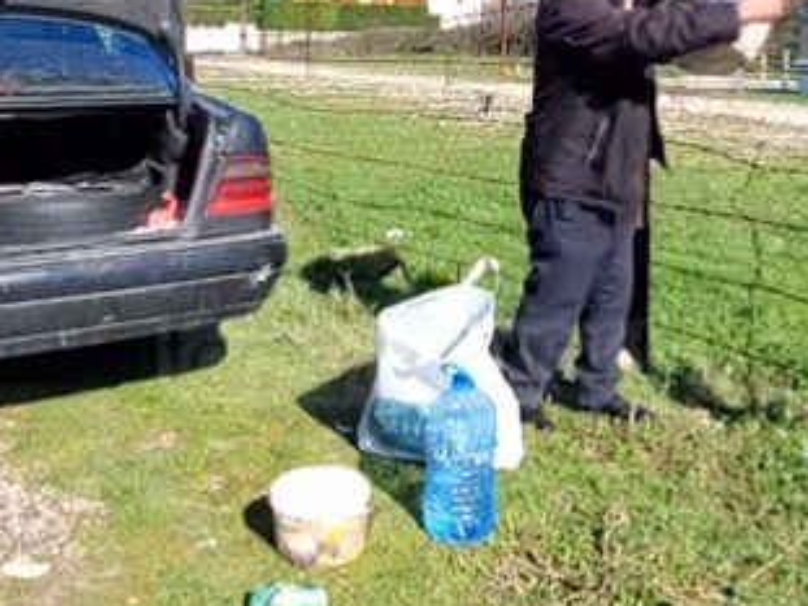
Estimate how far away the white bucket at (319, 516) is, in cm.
293.4
